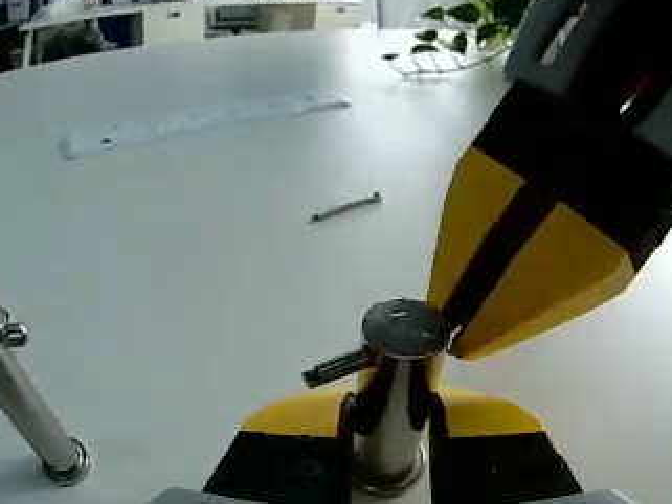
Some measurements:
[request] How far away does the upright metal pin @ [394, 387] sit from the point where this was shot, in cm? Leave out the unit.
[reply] 9.6
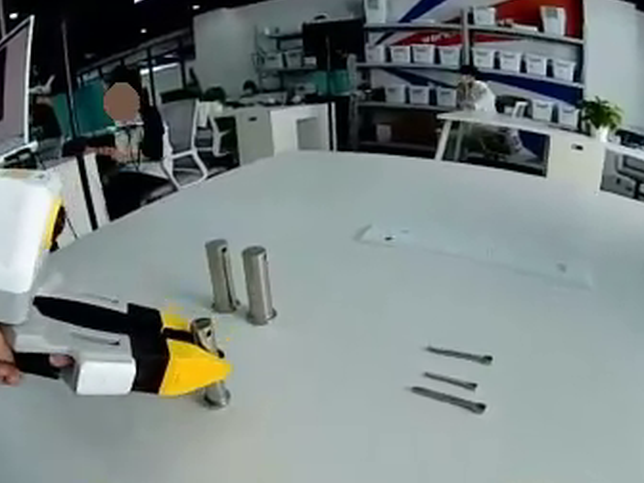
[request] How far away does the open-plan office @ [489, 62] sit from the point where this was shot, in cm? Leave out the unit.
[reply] 440.6
